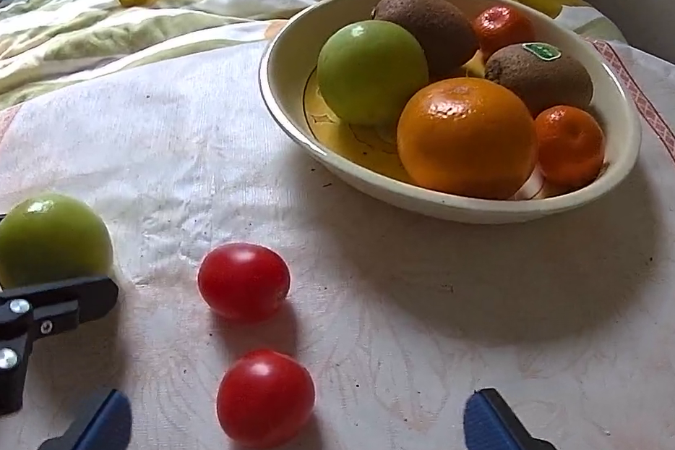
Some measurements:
Input: For a two-finger grasp, how wide is the small red tomato at (267, 390), in cm?
Output: 3 centimeters
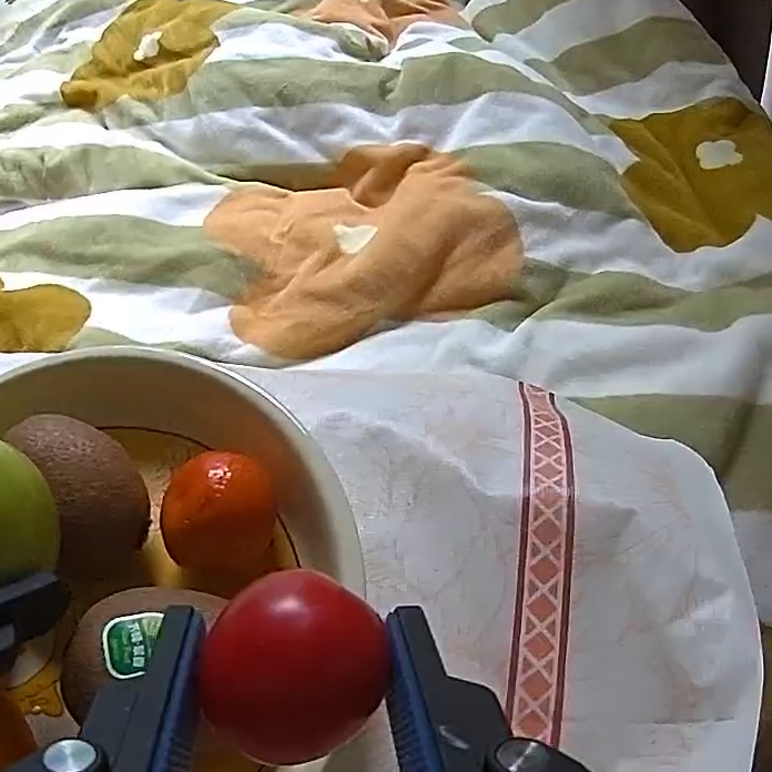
Input: For a two-finger grasp, how wide is the orange at (217, 510), in cm?
Output: 4 centimeters
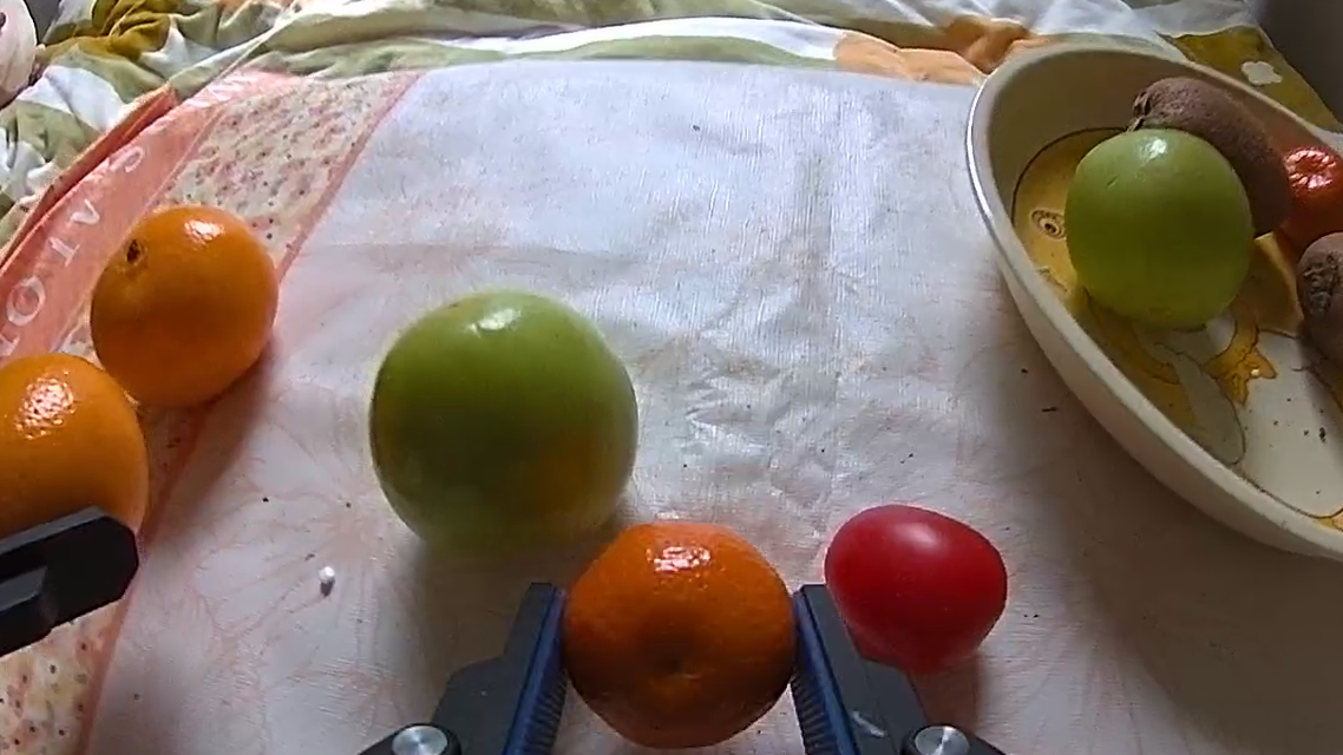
Input: For a two-finger grasp, how wide is the green apple at (505, 418), in cm?
Output: 5 centimeters
